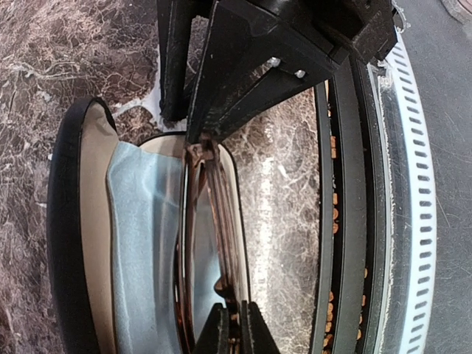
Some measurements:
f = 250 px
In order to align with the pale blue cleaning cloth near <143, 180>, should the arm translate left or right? Left.
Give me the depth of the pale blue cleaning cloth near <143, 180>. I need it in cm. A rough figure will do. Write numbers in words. Thirteen centimetres.
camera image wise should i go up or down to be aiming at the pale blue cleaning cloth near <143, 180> Up.
